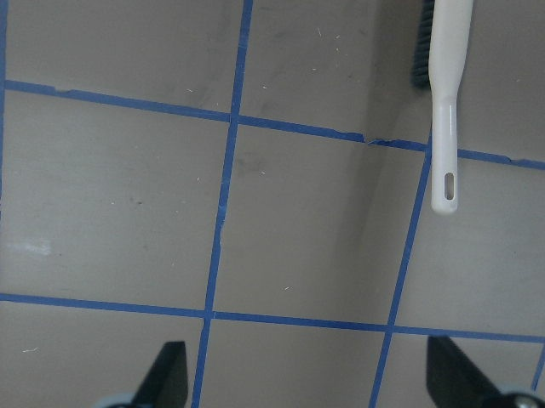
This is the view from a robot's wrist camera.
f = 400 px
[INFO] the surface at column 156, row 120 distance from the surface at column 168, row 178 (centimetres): 6.4
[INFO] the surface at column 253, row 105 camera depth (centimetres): 43.9
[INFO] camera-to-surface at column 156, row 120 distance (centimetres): 43.0
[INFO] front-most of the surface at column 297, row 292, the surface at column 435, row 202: surface at column 435, row 202
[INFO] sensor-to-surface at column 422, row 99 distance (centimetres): 46.0
